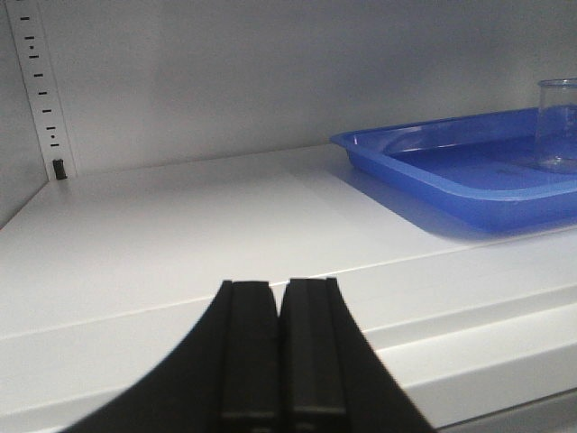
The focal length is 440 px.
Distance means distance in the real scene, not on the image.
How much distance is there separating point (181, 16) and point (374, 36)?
24.9cm

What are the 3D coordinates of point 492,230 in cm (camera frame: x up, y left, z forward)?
(-2.1, -13.4, 28.0)

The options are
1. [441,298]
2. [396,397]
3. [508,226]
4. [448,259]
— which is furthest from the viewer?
[508,226]

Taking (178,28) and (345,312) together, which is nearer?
(345,312)

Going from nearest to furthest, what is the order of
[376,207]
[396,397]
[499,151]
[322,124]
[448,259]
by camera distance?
[396,397] → [448,259] → [376,207] → [499,151] → [322,124]

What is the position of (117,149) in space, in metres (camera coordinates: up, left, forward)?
(0.058, 0.198, 0.545)

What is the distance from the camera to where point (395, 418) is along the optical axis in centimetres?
6.7

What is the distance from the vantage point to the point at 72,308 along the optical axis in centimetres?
23.6

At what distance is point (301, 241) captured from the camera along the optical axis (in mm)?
295

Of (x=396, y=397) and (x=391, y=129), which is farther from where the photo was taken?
(x=391, y=129)

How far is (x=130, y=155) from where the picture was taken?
55.1 centimetres

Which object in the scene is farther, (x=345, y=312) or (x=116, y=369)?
(x=116, y=369)

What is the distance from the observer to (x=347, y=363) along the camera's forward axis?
0.08 metres

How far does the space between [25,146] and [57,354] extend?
347 millimetres

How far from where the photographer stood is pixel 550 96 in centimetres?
37.9

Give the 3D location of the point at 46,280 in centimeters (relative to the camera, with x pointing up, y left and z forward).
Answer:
(-5.1, 14.2, 27.2)

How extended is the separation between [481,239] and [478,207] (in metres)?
0.02

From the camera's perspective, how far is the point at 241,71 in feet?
1.83

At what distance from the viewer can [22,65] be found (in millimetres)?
495

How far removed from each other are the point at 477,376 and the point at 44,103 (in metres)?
0.51

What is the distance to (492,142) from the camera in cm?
50.6

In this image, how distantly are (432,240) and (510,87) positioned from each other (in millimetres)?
490

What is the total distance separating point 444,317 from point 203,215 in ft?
0.71
